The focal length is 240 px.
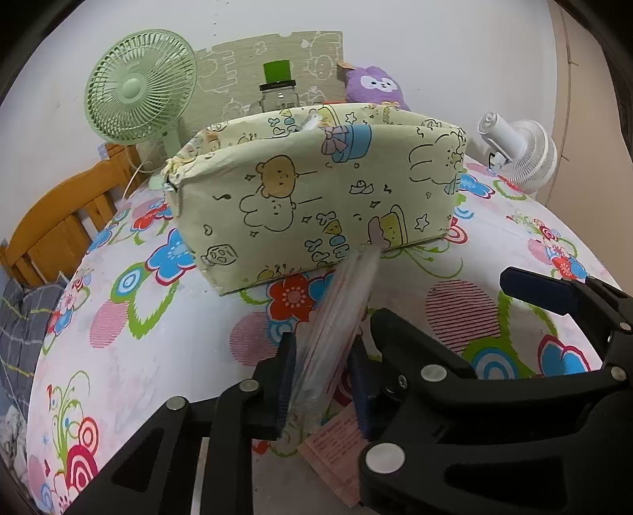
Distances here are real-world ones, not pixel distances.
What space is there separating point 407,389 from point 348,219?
0.363 feet

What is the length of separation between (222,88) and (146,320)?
0.548 metres

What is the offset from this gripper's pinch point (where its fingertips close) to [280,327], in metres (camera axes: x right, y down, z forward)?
(-0.024, -0.004, 0.016)

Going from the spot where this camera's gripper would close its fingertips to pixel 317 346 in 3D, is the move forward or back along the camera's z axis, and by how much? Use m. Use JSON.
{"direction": "back", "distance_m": 0.026}

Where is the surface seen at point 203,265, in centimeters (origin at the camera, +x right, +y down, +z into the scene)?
(-7.3, -0.7, 14.1)

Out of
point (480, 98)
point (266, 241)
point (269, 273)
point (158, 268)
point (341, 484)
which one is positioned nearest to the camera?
point (341, 484)

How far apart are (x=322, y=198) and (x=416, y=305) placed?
8.8 centimetres

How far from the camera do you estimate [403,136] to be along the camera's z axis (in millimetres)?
115

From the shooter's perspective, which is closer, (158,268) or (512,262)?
(512,262)

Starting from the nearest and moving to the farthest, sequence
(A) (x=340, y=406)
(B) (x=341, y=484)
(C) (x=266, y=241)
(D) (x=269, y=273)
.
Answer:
(B) (x=341, y=484)
(A) (x=340, y=406)
(C) (x=266, y=241)
(D) (x=269, y=273)

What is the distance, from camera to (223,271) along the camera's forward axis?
0.147 meters

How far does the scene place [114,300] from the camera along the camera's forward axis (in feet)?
0.572

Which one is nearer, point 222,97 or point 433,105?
point 222,97

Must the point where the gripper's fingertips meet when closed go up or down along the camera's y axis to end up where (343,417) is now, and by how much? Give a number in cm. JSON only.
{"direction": "down", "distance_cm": 2.9}

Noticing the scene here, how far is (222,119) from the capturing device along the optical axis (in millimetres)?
466

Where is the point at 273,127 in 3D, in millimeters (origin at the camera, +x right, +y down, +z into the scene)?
(-47, -155, 216)

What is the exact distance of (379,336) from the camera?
0.093 metres

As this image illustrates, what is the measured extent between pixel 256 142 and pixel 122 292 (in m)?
0.198

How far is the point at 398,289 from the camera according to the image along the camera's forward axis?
158mm

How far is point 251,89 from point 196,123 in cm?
15.5

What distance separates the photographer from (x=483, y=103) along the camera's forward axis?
0.533m

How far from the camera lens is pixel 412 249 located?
0.185 meters

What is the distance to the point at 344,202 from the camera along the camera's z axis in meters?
0.139

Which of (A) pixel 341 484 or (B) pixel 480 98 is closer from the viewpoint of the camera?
(A) pixel 341 484

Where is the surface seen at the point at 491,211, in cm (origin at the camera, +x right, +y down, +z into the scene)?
(19.8, -7.5, 22.2)

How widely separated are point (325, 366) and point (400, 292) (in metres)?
0.082

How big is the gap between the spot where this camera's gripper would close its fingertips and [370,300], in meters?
0.045
